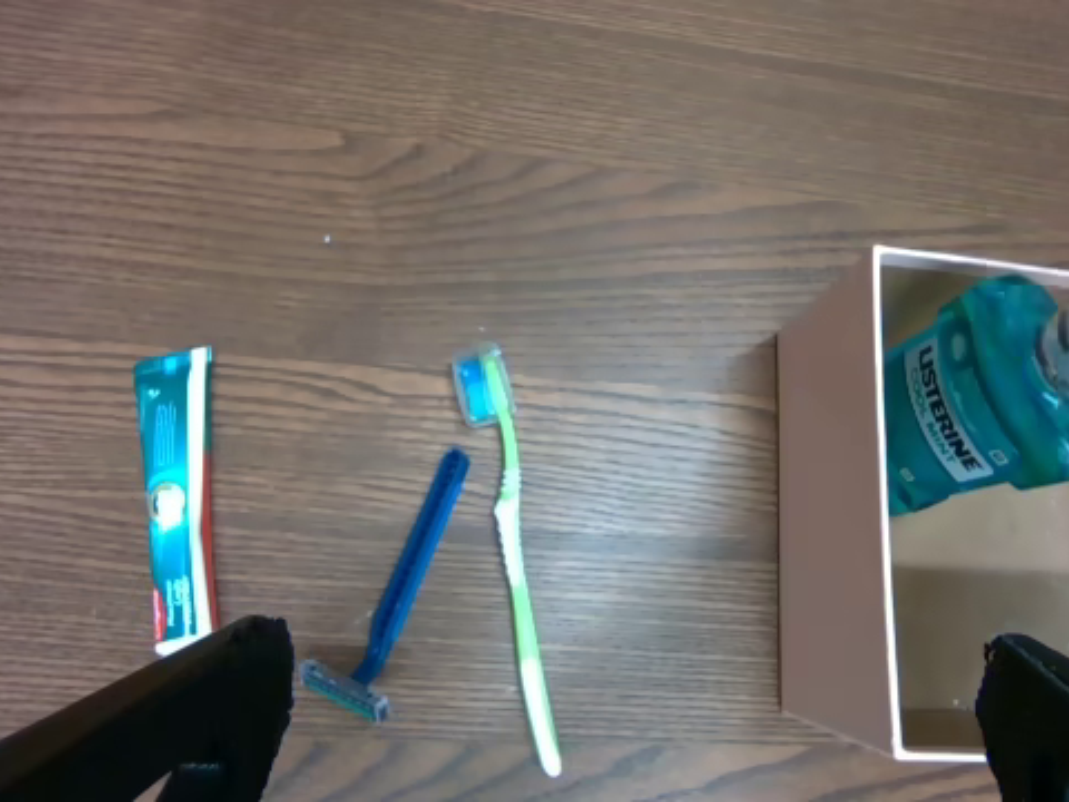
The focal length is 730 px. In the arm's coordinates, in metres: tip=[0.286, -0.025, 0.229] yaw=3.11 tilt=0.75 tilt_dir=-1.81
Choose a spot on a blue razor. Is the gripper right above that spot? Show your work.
Blue razor: at (346, 689)
Going straight down, the gripper lands at: (528, 622)
Gap right in the picture ≈ -0.070 m
Gap up in the picture ≈ -0.025 m
Picture right, in the arm's axes = (cos(yaw), sin(yaw)) = (cos(3.11), sin(3.11)) = (-1.000, 0.032)
Picture up, in the arm's axes = (-sin(yaw), cos(yaw)) = (-0.032, -1.000)
Move = gap right × picture right + gap up × picture up = -0.070 × (-1.000, 0.032) + (-0.025) × (-0.032, -1.000) = (0.071, 0.023) m
Goal = tip + move = (0.286, -0.025) + (0.071, 0.023) = (0.357, -0.002) m
Distance to move = √(0.071² + 0.023²) = 0.075 m
Lined up (within 0.02 m)? 0.075 ≥ 0.02, so no
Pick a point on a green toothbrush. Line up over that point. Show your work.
Green toothbrush: at (479, 370)
Going straight down, the gripper lands at: (528, 622)
Gap right in the picture ≈ -0.028 m
Gap up in the picture ≈ 0.111 m
Picture right, in the arm's axes = (cos(yaw), sin(yaw)) = (cos(3.11), sin(3.11)) = (-1.000, 0.032)
Picture up, in the arm's axes = (-sin(yaw), cos(yaw)) = (-0.032, -1.000)
Move = gap right × picture right + gap up × picture up = -0.028 × (-1.000, 0.032) + 0.111 × (-0.032, -1.000) = (0.024, -0.112) m
Goal = tip + move = (0.286, -0.025) + (0.024, -0.112) = (0.310, -0.137) m
Distance to move = √(0.024² + (-0.112)²) = 0.115 m
Lined up before moving (within 0.02 m)? 0.115 ≥ 0.02, so no
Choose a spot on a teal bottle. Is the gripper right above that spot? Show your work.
Teal bottle: at (1003, 382)
Going straight down, the gripper lands at: (528, 622)
Gap right in the picture ≈ 0.147 m
Gap up in the picture ≈ 0.081 m
Picture right, in the arm's axes = (cos(yaw), sin(yaw)) = (cos(3.11), sin(3.11)) = (-1.000, 0.032)
Picture up, in the arm's axes = (-sin(yaw), cos(yaw)) = (-0.032, -1.000)
Move = gap right × picture right + gap up × picture up = 0.147 × (-1.000, 0.032) + 0.081 × (-0.032, -1.000) = (-0.150, -0.076) m
Goal = tip + move = (0.286, -0.025) + (-0.150, -0.076) = (0.136, -0.101) m
Distance to move = √((-0.150)² + (-0.076)²) = 0.168 m
Lined up (within 0.02 m)? 0.168 ≥ 0.02, so no
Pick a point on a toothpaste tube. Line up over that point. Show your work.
Toothpaste tube: at (172, 377)
Going straight down, the gripper lands at: (528, 622)
Gap right in the picture ≈ -0.157 m
Gap up in the picture ≈ 0.100 m
Picture right, in the arm's axes = (cos(yaw), sin(yaw)) = (cos(3.11), sin(3.11)) = (-1.000, 0.032)
Picture up, in the arm's axes = (-sin(yaw), cos(yaw)) = (-0.032, -1.000)
Move = gap right × picture right + gap up × picture up = -0.157 × (-1.000, 0.032) + 0.100 × (-0.032, -1.000) = (0.154, -0.105) m
Goal = tip + move = (0.286, -0.025) + (0.154, -0.105) = (0.440, -0.130) m
Distance to move = √(0.154² + (-0.105)²) = 0.186 m
Lined up before moving (within 0.02 m)? 0.186 ≥ 0.02, so no
